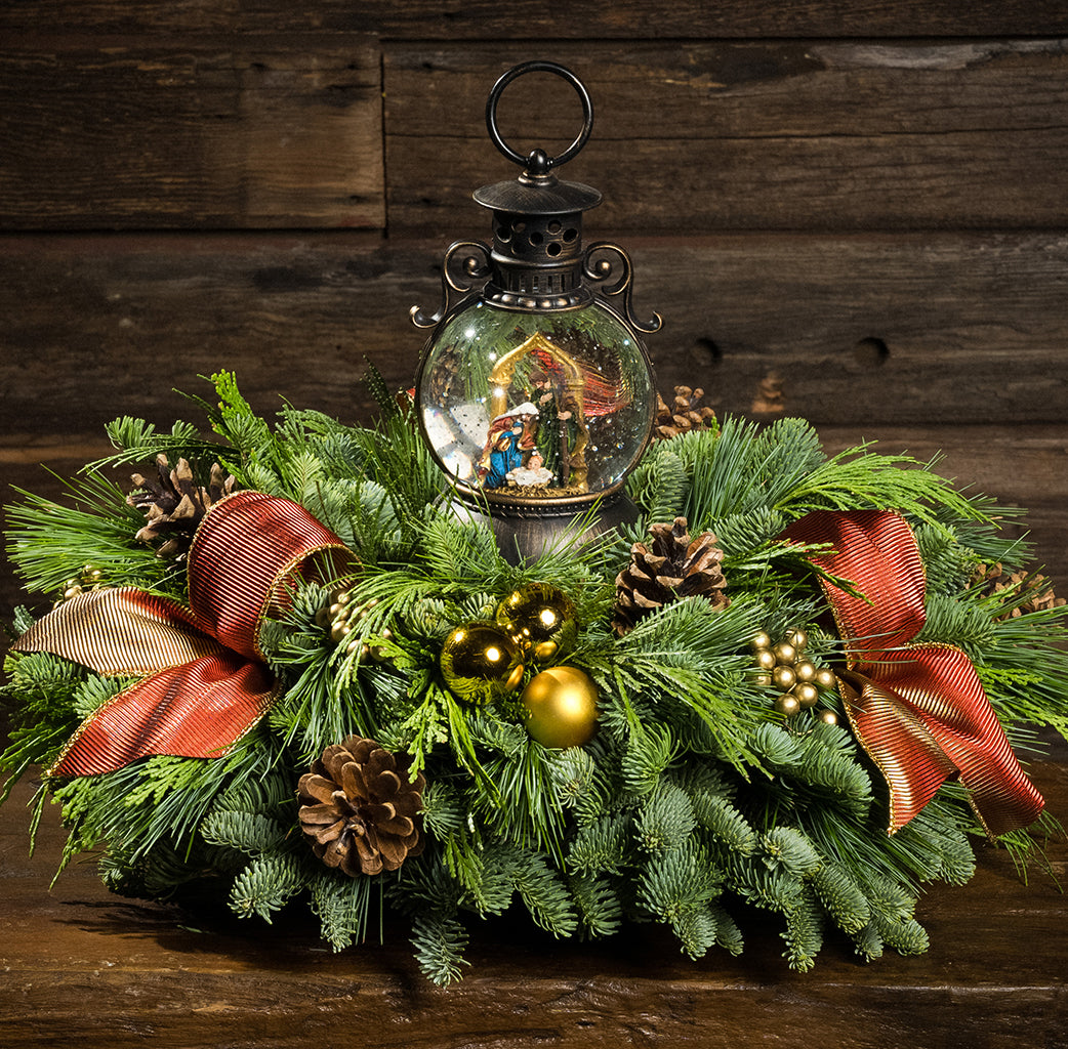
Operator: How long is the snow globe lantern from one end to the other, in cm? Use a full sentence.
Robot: The physical length of the snow globe lantern comes to roughly 25.4cm.
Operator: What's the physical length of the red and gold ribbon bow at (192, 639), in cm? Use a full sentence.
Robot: A ruler laid along the red and gold ribbon bow at (192, 639) would read about 17.6cm.
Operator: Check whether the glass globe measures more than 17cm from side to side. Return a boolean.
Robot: False
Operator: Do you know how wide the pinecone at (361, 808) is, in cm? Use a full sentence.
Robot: A gripper closing on the pinecone at (361, 808) needs an opening of about 6.1cm.
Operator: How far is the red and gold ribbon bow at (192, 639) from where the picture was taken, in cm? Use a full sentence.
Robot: The red and gold ribbon bow at (192, 639) lies at roughly 93.6cm from the camera.
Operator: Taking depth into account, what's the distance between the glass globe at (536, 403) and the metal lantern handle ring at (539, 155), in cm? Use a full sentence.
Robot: A straight line from the glass globe at (536, 403) to the metal lantern handle ring at (539, 155) would be 12.7cm long.
